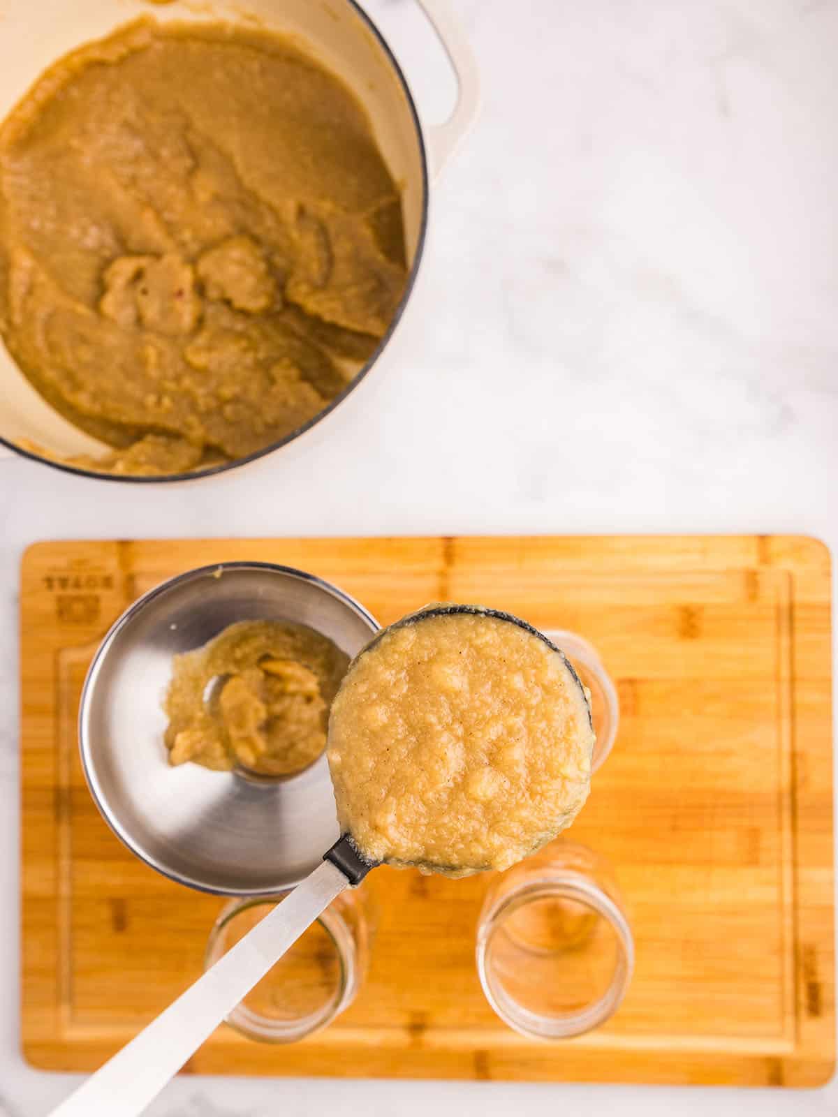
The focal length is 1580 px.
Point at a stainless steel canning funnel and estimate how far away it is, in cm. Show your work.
Location: (193, 794)
Endpoints: (206, 891), (210, 567)
Size in pixels = sqrt((210 - 206)^2 + (891 - 567)^2) = 324 px
Actual size: about 13.7 cm
Distance = focal length * actual size / size in pixels = 1580 * 13.7 / 324 = 66.8 cm
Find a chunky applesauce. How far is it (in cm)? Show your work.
Location: (459, 743)
Endpoints: (341, 826), (569, 664)
Size in pixels = sqrt((569 - 341)^2 + (826 - 664)^2) = 280 px
Actual size: about 9.8 cm
Distance = focal length * actual size / size in pixels = 1580 * 9.8 / 280 = 55.3 cm
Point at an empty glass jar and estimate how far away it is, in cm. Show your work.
Location: (556, 944)
Endpoints: (549, 1038), (560, 839)
Size in pixels = sqrt((560 - 549)^2 + (1038 - 839)^2) = 199 px
Actual size: about 8.7 cm
Distance = focal length * actual size / size in pixels = 1580 * 8.7 / 199 = 69.1 cm
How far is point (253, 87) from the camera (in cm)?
71.6
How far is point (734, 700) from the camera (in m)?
0.705
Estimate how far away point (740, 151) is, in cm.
72.8
